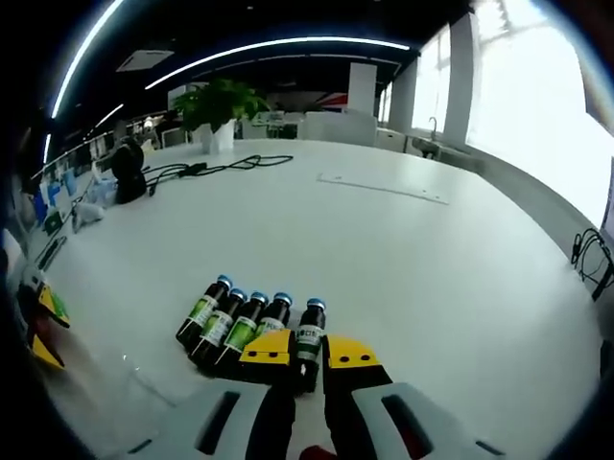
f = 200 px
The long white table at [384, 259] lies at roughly 212 mm from the camera.
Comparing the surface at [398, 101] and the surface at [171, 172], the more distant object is the surface at [398, 101].
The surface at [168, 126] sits 2247 mm from the camera.
